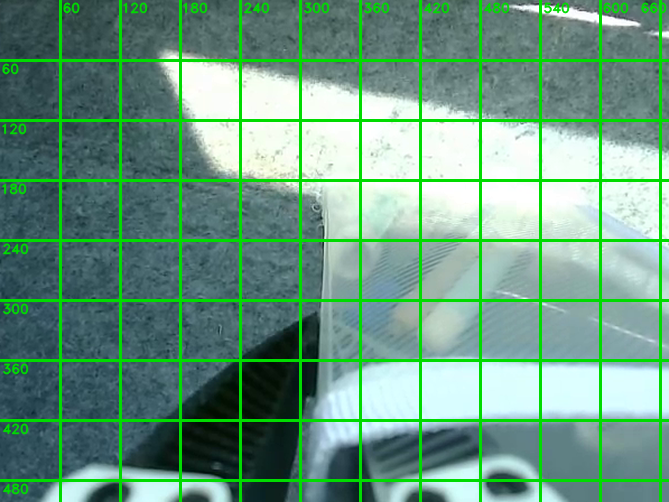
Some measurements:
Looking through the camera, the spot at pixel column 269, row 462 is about 3.6 in away.
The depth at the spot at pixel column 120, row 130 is 11.4 in.
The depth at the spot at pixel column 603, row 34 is 11.3 in.
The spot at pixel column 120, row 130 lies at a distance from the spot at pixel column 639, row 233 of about 11.4 in.
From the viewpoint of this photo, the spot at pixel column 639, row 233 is 10.6 in away.
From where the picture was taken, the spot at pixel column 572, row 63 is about 11.3 in away.
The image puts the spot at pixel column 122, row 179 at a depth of 11.2 in.
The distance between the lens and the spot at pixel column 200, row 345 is 10.7 in.
